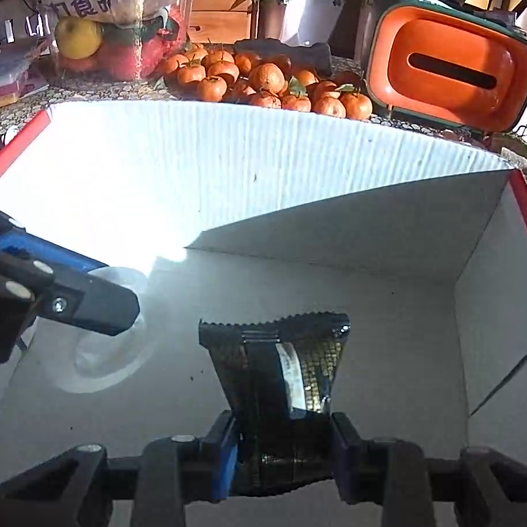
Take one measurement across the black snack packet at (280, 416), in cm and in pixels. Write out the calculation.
Physical size ~ 5.6 cm
Edge pixels: (273, 322), (287, 490)
Size in the image = sqrt((287 - 273)**2 + (490 - 322)**2) = 169 px
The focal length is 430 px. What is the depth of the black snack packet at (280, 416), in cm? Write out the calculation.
Depth = focal length * physical size / size in the image = 430 * 5.6 / 169 = 14.2 cm
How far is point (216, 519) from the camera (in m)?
0.19
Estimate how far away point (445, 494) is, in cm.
8.4
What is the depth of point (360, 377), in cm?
24.4
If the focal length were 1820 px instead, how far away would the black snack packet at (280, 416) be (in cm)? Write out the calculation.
Depth = focal length * physical size / size in the image = 1820 * 5.6 / 169 = 60.3 cm
